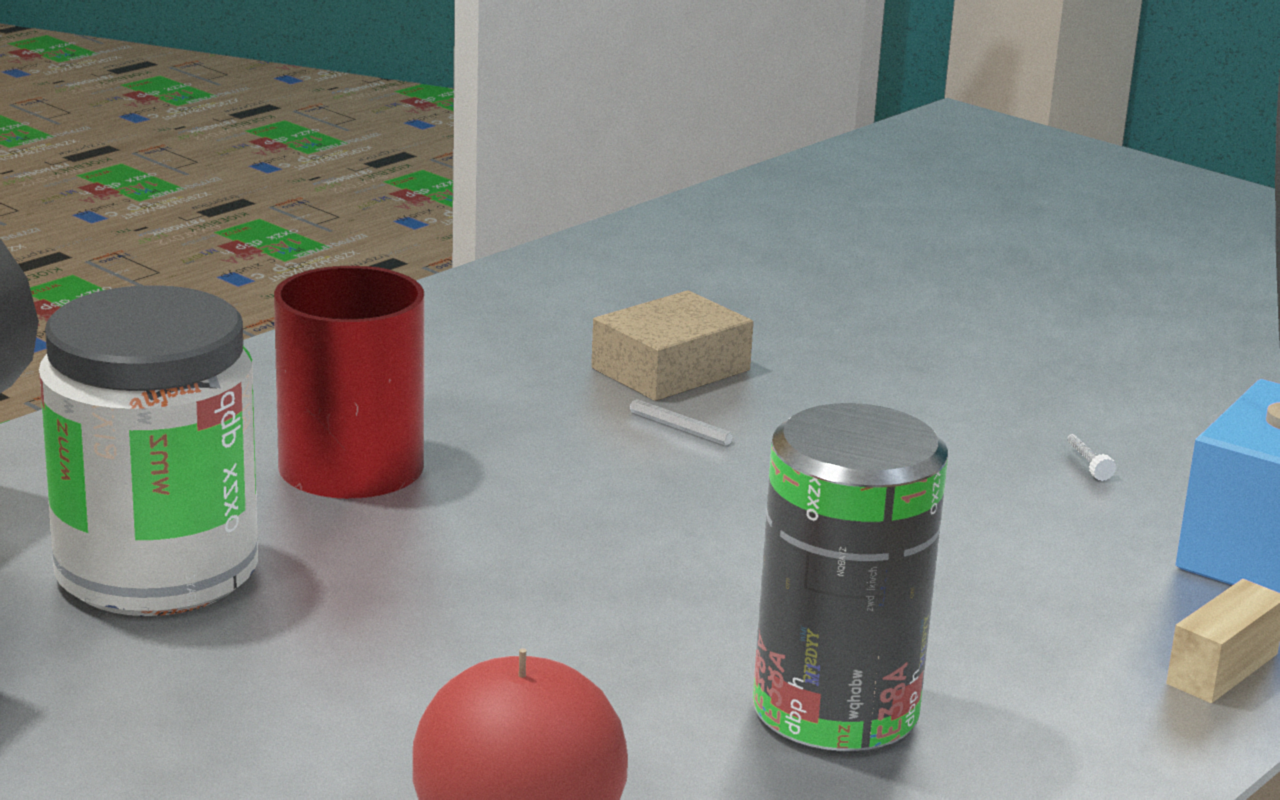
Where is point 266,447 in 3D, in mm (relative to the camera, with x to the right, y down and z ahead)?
(-179, 23, 1110)

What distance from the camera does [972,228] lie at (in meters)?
1.430

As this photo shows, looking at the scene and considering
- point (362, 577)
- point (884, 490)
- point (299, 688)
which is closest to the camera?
point (884, 490)

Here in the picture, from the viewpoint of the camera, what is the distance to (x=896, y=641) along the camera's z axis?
2.854ft

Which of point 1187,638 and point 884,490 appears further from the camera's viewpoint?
point 1187,638

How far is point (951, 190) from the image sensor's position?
58.76 inches

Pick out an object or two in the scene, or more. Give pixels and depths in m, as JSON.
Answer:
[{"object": "box", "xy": [671, 344], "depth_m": 1.171}, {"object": "block", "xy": [1225, 641], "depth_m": 0.926}]

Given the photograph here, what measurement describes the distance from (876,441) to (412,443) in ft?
0.943

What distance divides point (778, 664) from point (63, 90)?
4.007 metres

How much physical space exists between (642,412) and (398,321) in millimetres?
166

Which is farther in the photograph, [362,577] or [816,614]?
[362,577]

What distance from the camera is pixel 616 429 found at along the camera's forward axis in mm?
1145

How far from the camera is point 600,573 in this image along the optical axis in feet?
3.318

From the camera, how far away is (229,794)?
2.783 feet

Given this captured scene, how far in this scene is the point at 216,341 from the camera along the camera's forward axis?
0.929 m

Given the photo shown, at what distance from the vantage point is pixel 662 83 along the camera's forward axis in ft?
9.383

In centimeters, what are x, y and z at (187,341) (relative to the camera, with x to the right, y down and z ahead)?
(-18.2, -2.3, 92.8)

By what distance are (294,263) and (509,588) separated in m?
2.907
